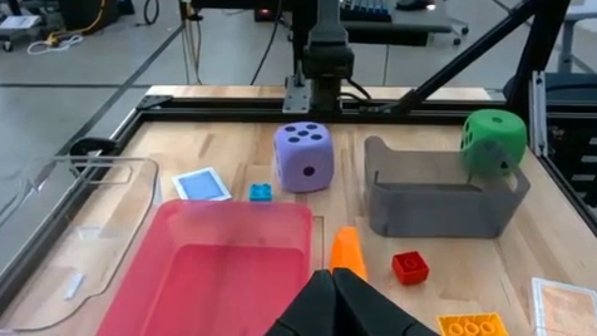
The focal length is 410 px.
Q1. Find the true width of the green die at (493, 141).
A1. 0.097 m

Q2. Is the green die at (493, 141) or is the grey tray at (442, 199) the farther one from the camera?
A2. the green die

